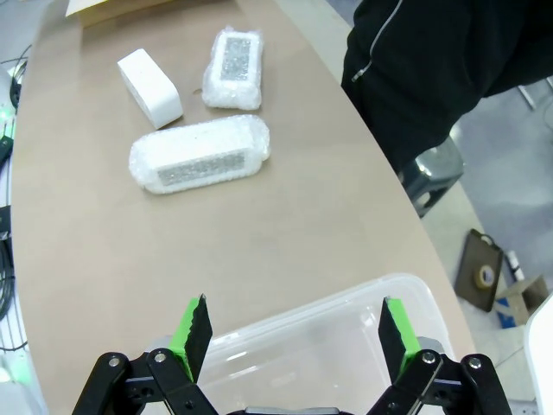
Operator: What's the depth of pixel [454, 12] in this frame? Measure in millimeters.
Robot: 357mm
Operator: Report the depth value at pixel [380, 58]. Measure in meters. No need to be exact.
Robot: 0.53m
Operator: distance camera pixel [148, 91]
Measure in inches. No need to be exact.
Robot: 15in
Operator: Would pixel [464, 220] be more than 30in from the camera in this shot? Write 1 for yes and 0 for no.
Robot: 1
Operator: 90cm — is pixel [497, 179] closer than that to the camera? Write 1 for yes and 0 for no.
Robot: 0
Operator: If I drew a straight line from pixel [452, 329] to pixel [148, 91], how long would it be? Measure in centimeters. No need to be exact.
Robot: 55cm
